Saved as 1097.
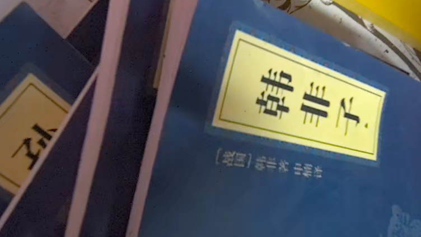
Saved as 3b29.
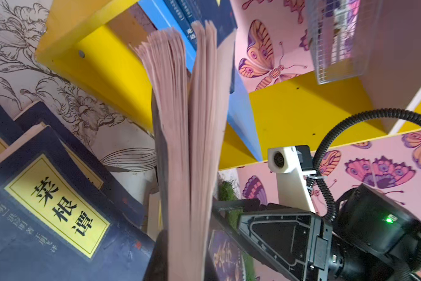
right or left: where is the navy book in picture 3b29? left
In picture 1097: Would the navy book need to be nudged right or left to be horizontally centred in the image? left
